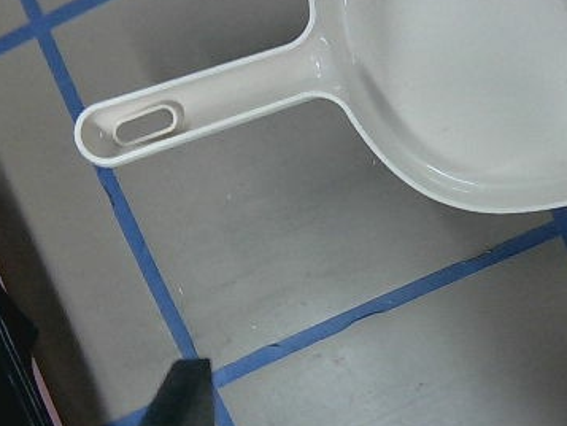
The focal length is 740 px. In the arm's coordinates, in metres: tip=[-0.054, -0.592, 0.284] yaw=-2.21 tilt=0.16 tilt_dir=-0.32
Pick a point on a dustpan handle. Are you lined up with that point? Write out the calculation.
Dustpan handle: at (137, 124)
Where the gripper would land: (419, 230)
Error right in the picture: about -0.135 m
Error up in the picture: about 0.063 m
Picture right, in the arm's axes = (cos(yaw), sin(yaw)) = (cos(-2.21), sin(-2.21)) = (-0.597, -0.803)
Picture up, in the arm's axes = (-sin(yaw), cos(yaw)) = (0.803, -0.597)
Move = error right * picture right + error up * picture up = -0.135 * (-0.597, -0.803) + 0.063 * (0.803, -0.597) = (0.131, 0.071) m
Target = tip + move = (-0.054, -0.592) + (0.131, 0.071) = (0.077, -0.521) m
Distance to move = sqrt(0.131^2 + 0.071^2) = 0.149 m
Lined up (within 0.02 m)? 0.149 >= 0.02, so no
